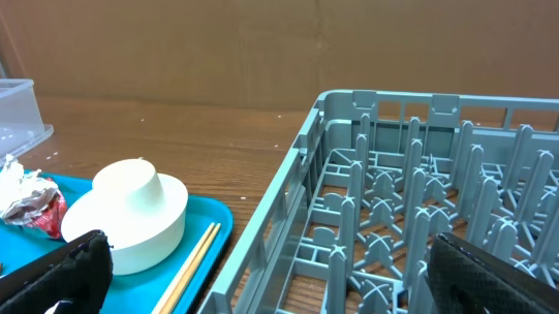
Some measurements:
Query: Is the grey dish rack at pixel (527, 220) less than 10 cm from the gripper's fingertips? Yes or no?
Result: no
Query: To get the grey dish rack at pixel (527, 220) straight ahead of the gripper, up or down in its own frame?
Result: down
